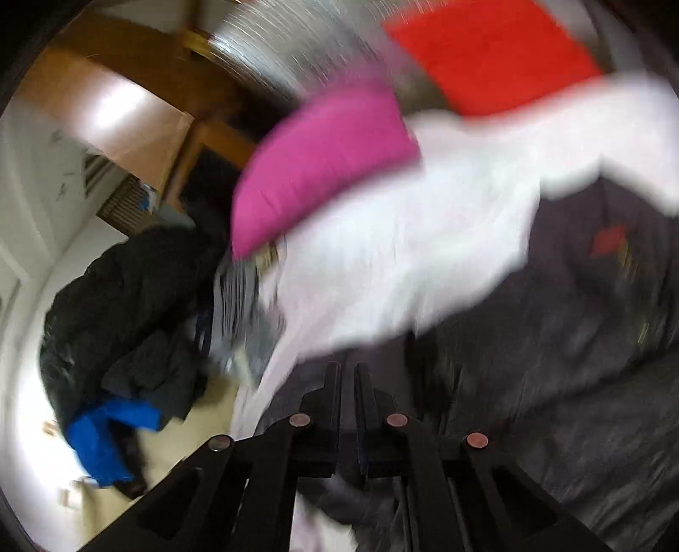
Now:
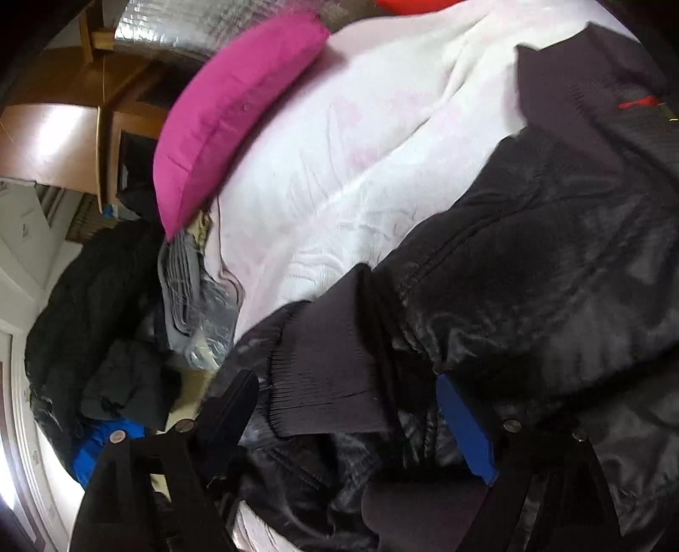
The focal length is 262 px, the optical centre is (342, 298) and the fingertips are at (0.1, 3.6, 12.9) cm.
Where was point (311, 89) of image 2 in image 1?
[388, 179]
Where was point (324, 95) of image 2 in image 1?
[399, 190]
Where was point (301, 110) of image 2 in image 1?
[378, 194]
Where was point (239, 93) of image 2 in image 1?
[342, 170]
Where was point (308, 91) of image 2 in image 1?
[385, 180]
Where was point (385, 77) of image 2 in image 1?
[446, 191]
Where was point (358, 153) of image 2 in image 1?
[414, 244]
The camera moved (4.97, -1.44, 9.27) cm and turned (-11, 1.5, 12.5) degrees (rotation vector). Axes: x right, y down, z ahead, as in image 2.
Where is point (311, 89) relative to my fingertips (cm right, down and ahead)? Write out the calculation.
In image 1: (388, 179)
Lens distortion: too large to triangulate
Depth by eye ~ 20.7 cm
Right of the camera ~ -3.3 cm
Down from the camera ~ -21.7 cm
Offset = (right, down, depth) - fingertips = (-3.3, -21.7, 20.7) - (0.1, 3.6, 12.9) = (-3.4, -25.3, 7.8) cm
Between the fingers? no
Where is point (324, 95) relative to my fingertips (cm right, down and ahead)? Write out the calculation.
In image 1: (399, 190)
Lens distortion: too large to triangulate
Depth by eye ~ 20.3 cm
Right of the camera ~ -1.8 cm
Down from the camera ~ -20.2 cm
Offset = (right, down, depth) - fingertips = (-1.8, -20.2, 20.3) - (0.1, 3.6, 12.9) = (-1.9, -23.8, 7.4) cm
Between the fingers? no
